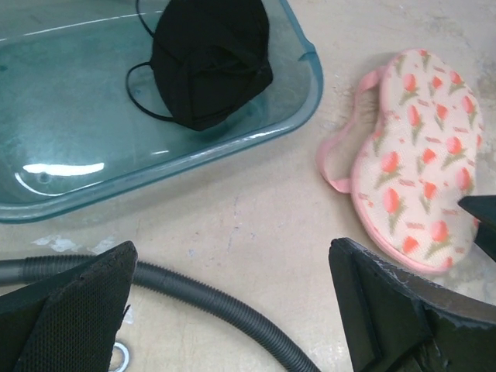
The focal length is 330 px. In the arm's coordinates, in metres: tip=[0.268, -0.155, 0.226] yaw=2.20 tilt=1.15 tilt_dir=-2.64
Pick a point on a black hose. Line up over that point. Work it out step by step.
Black hose: pixel (27, 270)
Going straight down, the gripper lands at: (189, 272)
Error right in the image ≈ -0.142 m
Error up in the image ≈ -0.003 m
Image right, in the arm's axes = (cos(yaw), sin(yaw)) = (cos(2.20), sin(2.20)) = (-0.589, 0.808)
Image up, in the arm's axes = (-sin(yaw), cos(yaw)) = (-0.808, -0.589)
Move = error right × image right + error up × image up = -0.142 × (-0.589, 0.808) + (-0.003) × (-0.808, -0.589) = (0.086, -0.113) m
New position = tip + move = (0.268, -0.155) + (0.086, -0.113) = (0.354, -0.268) m
Length of the move = √(0.086² + (-0.113)²) = 0.142 m
Lined up already (within 0.02 m)? 0.142 ≥ 0.02, so no
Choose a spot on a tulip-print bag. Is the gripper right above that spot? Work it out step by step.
Tulip-print bag: pixel (413, 172)
Going straight down, the gripper lands at: (189, 272)
Error right in the image ≈ 0.255 m
Error up in the image ≈ 0.117 m
Image right, in the arm's axes = (cos(yaw), sin(yaw)) = (cos(2.20), sin(2.20)) = (-0.589, 0.808)
Image up, in the arm's axes = (-sin(yaw), cos(yaw)) = (-0.808, -0.589)
Move = error right × image right + error up × image up = 0.255 × (-0.589, 0.808) + 0.117 × (-0.808, -0.589) = (-0.245, 0.137) m
New position = tip + move = (0.268, -0.155) + (-0.245, 0.137) = (0.023, -0.018) m
Length of the move = √((-0.245)² + 0.137²) = 0.281 m
Lined up (within 0.02 m)? 0.281 ≥ 0.02, so no
